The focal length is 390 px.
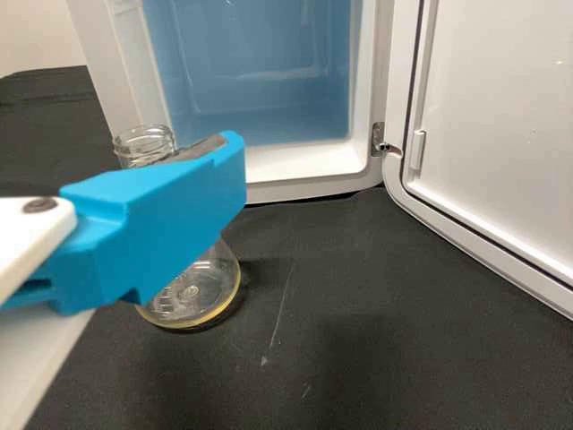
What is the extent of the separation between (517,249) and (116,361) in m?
0.29

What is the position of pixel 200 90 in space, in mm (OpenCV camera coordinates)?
(-116, -176, 546)

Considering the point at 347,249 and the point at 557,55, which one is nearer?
the point at 557,55

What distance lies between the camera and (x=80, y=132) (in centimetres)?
63.7

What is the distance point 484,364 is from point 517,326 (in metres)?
0.04

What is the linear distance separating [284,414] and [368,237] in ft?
0.57

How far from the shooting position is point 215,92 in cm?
55.0

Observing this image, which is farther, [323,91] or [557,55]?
[323,91]

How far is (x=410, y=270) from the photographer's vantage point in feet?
1.03

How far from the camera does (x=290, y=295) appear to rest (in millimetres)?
304

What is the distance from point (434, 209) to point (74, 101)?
0.73 m

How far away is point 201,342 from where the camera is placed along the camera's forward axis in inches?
10.86

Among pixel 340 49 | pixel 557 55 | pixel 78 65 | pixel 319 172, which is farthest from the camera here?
pixel 78 65

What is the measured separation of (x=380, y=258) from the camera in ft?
1.07

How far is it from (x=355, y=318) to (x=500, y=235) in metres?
0.12

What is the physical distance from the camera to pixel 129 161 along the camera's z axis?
238 mm

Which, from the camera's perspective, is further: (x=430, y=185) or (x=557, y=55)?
(x=430, y=185)

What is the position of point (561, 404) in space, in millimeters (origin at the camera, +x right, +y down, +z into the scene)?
(155, 105, 218)

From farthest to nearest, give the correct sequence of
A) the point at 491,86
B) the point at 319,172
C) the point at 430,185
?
1. the point at 319,172
2. the point at 430,185
3. the point at 491,86

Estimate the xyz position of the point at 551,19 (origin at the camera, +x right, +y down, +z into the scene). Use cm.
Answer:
(14.8, -10.9, 21.7)

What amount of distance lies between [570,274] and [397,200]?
155mm

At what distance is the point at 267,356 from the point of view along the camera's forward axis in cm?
26.2

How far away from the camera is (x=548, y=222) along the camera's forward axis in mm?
256
